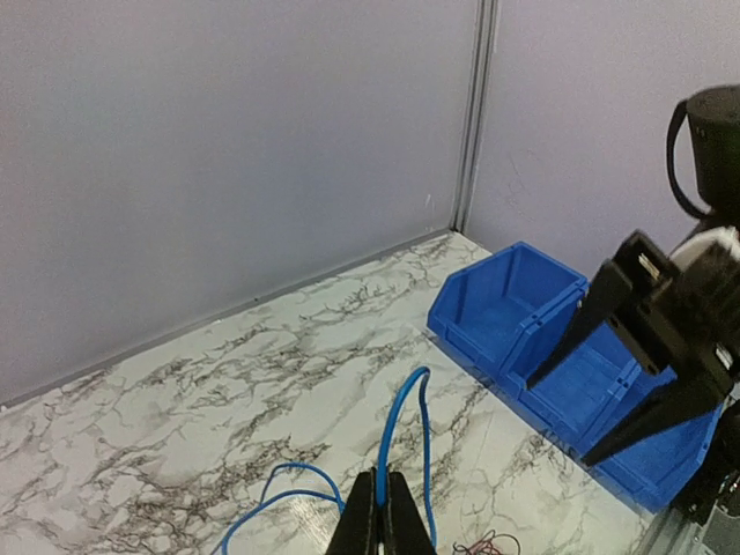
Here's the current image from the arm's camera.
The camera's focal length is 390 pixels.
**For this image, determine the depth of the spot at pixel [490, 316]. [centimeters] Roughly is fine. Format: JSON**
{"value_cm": 69}

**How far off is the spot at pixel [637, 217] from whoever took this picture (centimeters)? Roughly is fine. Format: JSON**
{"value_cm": 61}

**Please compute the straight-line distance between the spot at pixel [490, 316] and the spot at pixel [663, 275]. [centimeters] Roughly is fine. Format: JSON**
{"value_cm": 53}

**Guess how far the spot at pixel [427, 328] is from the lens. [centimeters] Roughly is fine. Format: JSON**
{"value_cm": 67}

